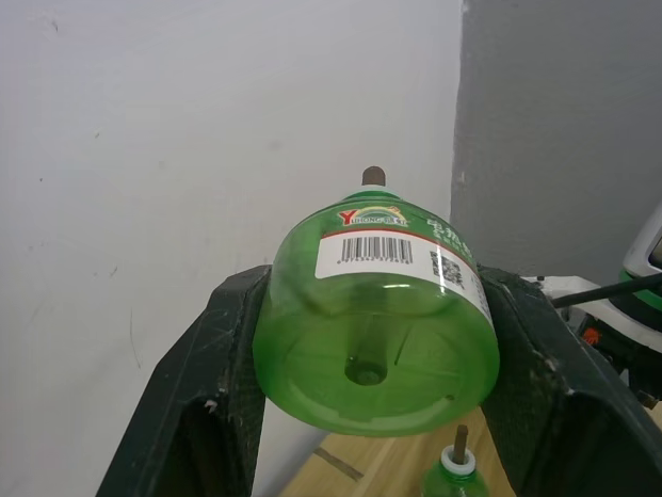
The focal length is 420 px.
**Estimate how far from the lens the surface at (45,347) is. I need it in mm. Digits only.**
167

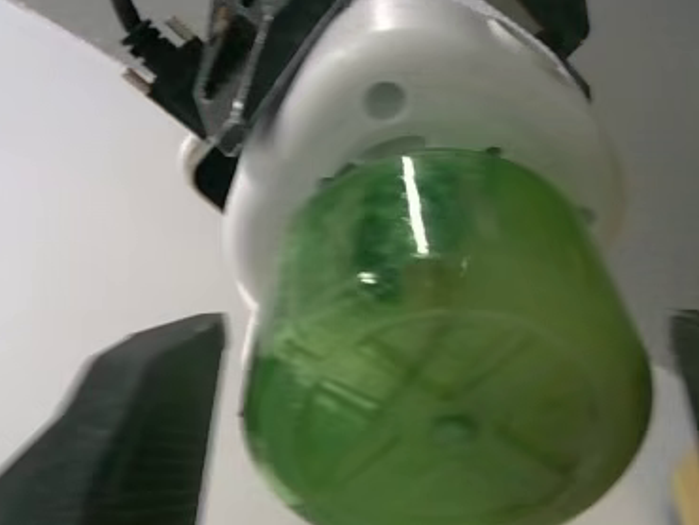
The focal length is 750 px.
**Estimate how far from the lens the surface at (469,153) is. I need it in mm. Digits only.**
97

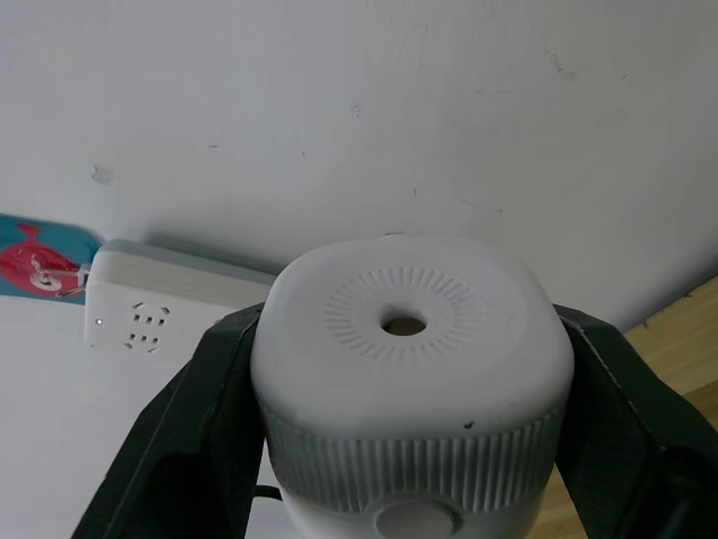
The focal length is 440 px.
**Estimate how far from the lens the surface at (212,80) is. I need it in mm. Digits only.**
185

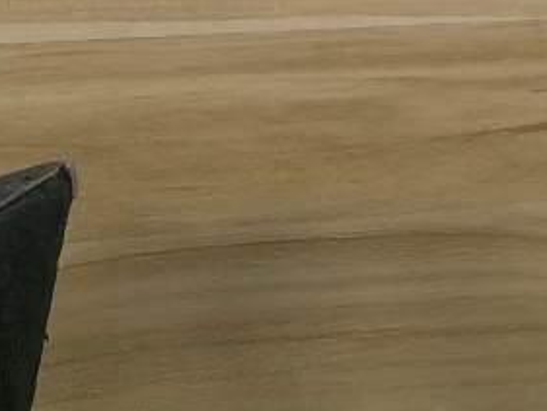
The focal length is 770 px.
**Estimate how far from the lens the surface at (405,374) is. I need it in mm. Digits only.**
149

